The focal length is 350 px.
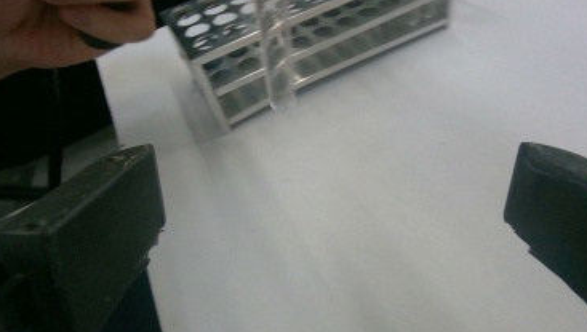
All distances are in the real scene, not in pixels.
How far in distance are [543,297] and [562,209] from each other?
0.127 m

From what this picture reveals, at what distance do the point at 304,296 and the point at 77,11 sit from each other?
19.3 centimetres

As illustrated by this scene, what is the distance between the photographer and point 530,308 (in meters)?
0.163

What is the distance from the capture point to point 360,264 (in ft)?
0.643

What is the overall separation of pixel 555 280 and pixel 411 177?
3.66 inches

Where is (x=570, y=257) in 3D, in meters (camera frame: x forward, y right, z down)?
(0.070, 0.058, 0.019)

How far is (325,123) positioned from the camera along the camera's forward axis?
0.277 m

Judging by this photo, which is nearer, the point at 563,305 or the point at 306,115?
the point at 563,305

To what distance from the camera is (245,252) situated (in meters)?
0.216

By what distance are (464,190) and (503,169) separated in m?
0.030

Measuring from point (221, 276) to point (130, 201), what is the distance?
0.478 ft

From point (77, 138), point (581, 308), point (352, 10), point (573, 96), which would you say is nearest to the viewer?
point (581, 308)

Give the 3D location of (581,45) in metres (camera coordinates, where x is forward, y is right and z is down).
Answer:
(0.277, 0.242, -0.101)

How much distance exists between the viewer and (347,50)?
0.989ft

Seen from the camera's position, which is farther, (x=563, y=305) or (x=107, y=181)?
(x=563, y=305)

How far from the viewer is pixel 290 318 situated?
18.5 cm

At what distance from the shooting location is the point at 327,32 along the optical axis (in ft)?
0.937

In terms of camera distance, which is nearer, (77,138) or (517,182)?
(517,182)

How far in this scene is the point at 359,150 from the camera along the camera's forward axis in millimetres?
251

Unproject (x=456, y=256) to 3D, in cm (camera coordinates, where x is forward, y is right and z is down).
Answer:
(18.7, 8.9, 4.9)

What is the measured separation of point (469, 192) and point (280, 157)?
0.432ft

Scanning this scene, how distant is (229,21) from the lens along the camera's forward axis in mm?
269

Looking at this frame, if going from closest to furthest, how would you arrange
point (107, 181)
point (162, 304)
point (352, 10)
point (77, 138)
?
point (107, 181) → point (162, 304) → point (352, 10) → point (77, 138)
